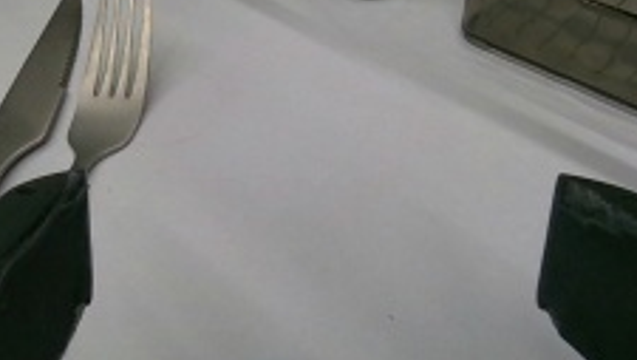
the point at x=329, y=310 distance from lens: 15 centimetres
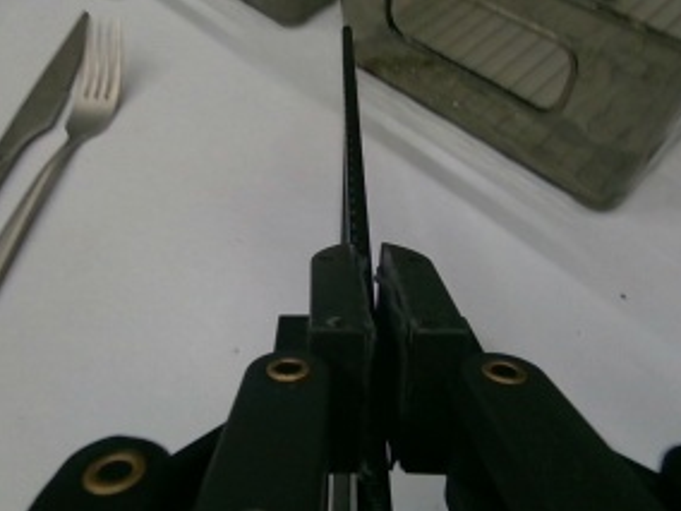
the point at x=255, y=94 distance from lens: 25 centimetres
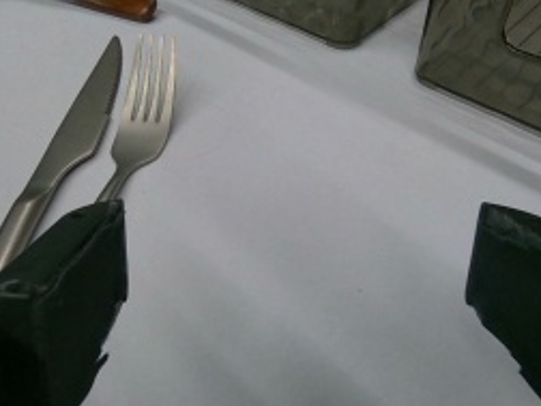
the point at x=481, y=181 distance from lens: 17 centimetres
